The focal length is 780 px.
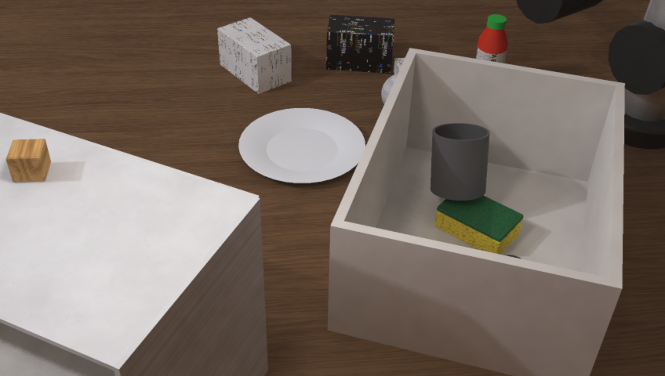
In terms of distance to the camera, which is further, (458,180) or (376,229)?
(458,180)

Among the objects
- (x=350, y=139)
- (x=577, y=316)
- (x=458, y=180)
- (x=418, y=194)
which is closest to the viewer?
(x=577, y=316)

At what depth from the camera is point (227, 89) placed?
4.422 ft

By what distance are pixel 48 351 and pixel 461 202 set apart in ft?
1.868

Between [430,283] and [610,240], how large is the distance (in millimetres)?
196

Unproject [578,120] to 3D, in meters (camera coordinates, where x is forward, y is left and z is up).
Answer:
(1.112, -0.349, 0.096)

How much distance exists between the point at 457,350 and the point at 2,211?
19.98 inches

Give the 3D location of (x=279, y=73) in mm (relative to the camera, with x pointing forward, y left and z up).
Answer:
(1344, 91, 197)

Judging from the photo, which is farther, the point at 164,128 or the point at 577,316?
the point at 164,128

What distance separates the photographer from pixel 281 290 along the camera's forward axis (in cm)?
99.1

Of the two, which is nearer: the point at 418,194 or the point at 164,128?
the point at 418,194

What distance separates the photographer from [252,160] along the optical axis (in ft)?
3.856

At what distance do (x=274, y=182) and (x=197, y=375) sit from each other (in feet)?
1.570

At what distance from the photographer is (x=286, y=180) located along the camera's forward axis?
113.7cm

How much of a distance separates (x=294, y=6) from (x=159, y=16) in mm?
269

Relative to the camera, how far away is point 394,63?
4.557 ft

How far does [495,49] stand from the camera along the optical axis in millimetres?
1302

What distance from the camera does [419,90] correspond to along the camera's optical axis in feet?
3.796

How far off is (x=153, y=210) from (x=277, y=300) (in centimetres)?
30.4

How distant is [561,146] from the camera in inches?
45.13

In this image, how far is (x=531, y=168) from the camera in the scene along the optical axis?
3.888 feet

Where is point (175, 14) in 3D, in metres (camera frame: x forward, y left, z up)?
(1.555, 0.312, 0.344)

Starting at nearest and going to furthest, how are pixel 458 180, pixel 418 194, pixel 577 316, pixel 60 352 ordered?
pixel 60 352 → pixel 577 316 → pixel 458 180 → pixel 418 194
